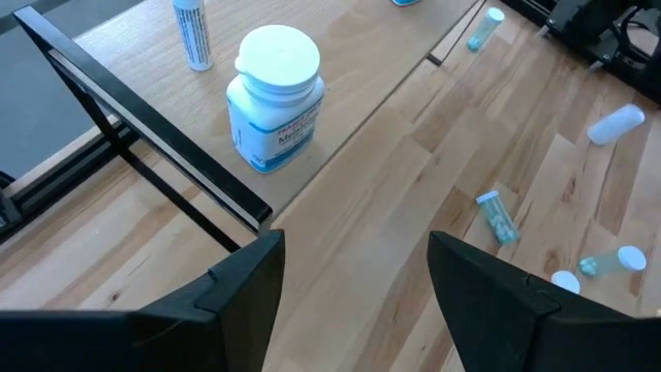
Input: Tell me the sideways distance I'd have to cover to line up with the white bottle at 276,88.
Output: 3.7 centimetres to the left
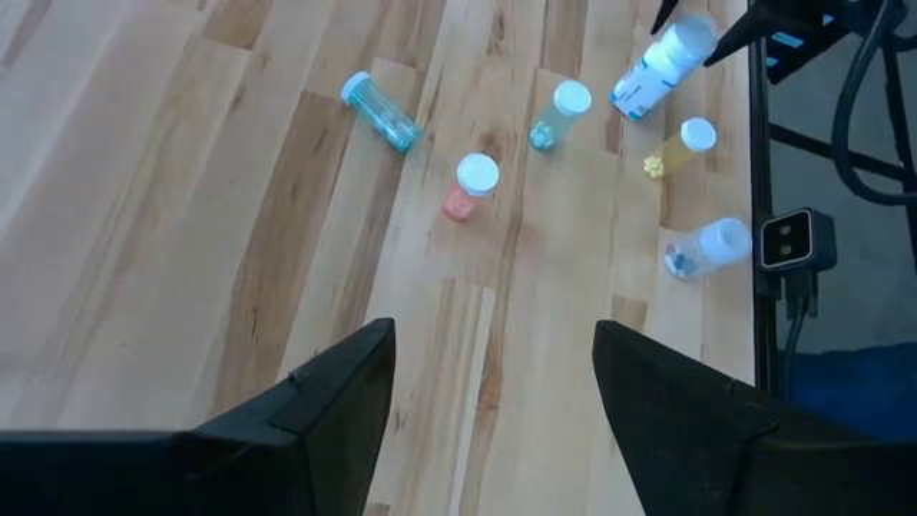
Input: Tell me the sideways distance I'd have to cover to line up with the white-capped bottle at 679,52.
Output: 15.7 centimetres to the right
